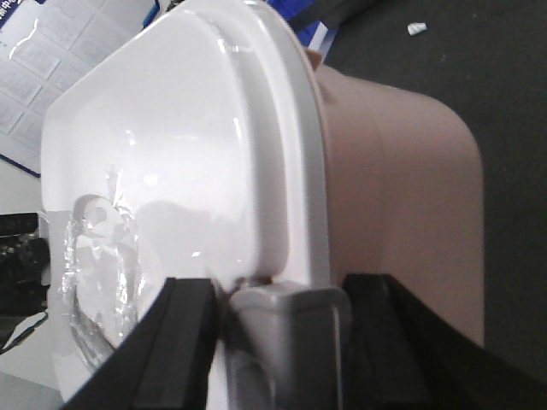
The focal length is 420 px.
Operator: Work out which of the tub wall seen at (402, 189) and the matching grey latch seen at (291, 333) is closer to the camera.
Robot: From the camera's viewpoint, the closer of the tub wall seen at (402, 189) and the matching grey latch seen at (291, 333) is the matching grey latch.
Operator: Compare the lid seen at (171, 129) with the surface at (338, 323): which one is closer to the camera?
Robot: In this photo, of the lid seen at (171, 129) and the surface at (338, 323), the one closer to the camera is the surface at (338, 323).
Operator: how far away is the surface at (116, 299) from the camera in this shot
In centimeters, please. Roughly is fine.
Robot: The distance from the camera to the surface at (116, 299) is 16 cm.
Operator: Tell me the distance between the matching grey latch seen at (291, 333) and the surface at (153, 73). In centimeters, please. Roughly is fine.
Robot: The surface at (153, 73) lies at a distance from the matching grey latch seen at (291, 333) of about 9 cm.
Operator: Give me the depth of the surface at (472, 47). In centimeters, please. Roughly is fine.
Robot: The estimated depth of the surface at (472, 47) from the camera is 55 cm.
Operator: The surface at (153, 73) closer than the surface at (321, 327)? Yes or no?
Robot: no
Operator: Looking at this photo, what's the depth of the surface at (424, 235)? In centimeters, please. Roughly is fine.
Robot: The camera sees the surface at (424, 235) at a depth of 13 cm.
